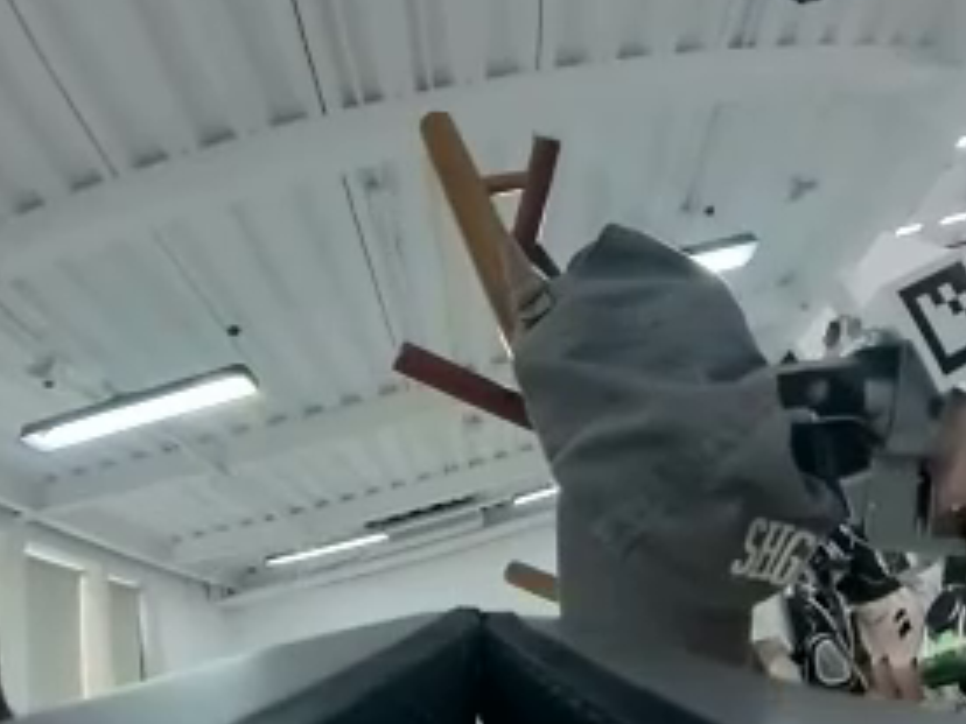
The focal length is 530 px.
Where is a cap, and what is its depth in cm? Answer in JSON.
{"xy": [659, 452], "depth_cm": 18.2}
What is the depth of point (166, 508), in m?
3.595
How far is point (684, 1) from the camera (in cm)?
153.0
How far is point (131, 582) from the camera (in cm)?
380.1
